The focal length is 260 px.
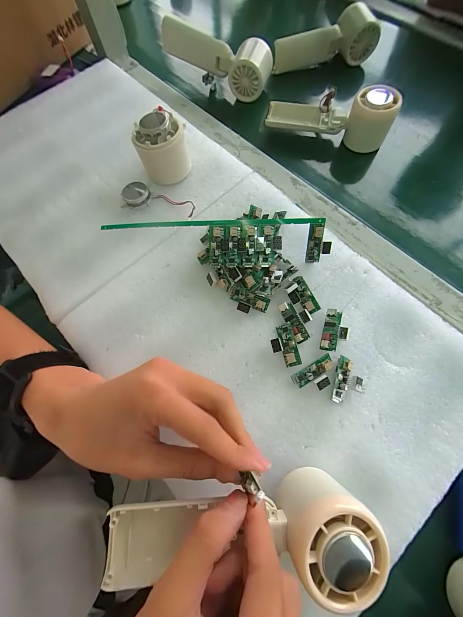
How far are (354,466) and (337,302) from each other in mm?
139

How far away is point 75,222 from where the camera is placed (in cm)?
30.0

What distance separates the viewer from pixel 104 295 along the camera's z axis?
0.260 meters

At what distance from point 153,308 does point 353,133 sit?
1.155ft

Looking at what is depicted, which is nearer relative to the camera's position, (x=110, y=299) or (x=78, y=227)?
(x=110, y=299)

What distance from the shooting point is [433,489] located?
0.652 feet

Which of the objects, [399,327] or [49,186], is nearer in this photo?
[399,327]

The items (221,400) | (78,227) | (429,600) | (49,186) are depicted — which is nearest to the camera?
(221,400)

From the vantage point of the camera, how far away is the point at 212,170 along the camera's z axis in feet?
1.008

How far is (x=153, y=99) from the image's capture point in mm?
356

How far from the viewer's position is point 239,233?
240 mm

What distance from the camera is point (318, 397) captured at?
8.74 inches

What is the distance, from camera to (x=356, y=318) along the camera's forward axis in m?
0.245

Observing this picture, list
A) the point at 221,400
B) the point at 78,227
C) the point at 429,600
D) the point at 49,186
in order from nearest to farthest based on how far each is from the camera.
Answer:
the point at 221,400
the point at 429,600
the point at 78,227
the point at 49,186

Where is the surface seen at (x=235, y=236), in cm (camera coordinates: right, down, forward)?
(0.3, -6.7, 24.0)

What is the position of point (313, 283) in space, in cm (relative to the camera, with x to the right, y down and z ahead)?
(8.2, -2.5, 25.5)

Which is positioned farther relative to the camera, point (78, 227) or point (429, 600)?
point (78, 227)

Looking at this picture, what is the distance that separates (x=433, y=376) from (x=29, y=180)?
511mm

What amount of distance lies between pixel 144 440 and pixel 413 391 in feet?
0.731

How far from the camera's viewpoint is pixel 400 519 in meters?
0.194

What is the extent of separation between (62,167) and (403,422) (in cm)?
47.6

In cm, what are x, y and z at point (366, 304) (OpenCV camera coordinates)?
(13.1, -0.4, 24.9)

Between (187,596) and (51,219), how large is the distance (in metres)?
0.358
